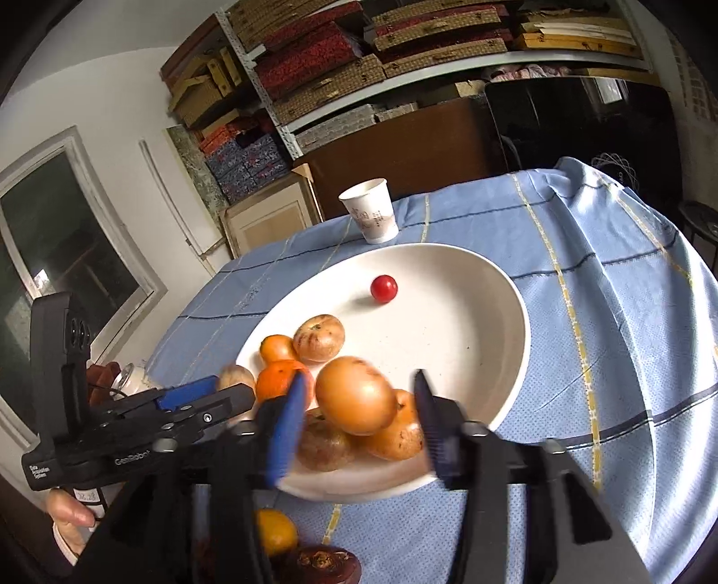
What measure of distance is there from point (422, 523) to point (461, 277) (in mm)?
200

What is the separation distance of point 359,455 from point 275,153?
149.2 centimetres

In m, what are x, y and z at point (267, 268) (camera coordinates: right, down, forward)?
(-0.185, -0.074, 0.525)

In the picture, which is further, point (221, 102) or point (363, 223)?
point (221, 102)

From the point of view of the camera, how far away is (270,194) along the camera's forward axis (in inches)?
50.34

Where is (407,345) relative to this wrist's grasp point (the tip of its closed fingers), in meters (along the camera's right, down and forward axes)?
(0.037, -0.004, 0.096)

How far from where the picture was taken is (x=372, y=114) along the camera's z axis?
3.310ft

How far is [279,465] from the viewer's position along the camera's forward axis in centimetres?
6.8

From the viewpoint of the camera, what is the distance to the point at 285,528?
120 mm

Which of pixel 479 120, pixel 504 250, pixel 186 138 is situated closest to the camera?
pixel 504 250

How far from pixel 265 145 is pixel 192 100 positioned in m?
0.61

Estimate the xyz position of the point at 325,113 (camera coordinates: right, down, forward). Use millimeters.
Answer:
(-158, -858, 1011)

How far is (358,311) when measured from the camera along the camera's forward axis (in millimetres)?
284

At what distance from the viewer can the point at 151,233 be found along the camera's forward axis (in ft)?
3.62

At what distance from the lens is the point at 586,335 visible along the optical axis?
0.506ft

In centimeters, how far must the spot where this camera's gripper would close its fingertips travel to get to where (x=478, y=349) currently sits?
10.4

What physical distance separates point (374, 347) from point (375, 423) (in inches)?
5.42

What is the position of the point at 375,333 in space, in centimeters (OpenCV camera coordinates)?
(1.4, 2.5, 25.1)

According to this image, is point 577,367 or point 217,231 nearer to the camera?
point 577,367

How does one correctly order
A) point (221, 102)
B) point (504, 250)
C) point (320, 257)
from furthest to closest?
1. point (221, 102)
2. point (320, 257)
3. point (504, 250)

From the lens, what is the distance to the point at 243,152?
128.3 centimetres

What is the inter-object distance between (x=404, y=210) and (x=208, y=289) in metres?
0.48

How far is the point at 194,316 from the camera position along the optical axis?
498mm

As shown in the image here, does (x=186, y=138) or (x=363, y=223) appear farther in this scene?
(x=186, y=138)

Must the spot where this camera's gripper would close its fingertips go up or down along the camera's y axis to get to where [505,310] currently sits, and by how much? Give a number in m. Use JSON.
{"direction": "up", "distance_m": 0.034}

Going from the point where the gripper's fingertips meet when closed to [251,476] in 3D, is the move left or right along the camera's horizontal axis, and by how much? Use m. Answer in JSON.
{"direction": "left", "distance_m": 0.030}

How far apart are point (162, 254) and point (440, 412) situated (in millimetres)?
1554
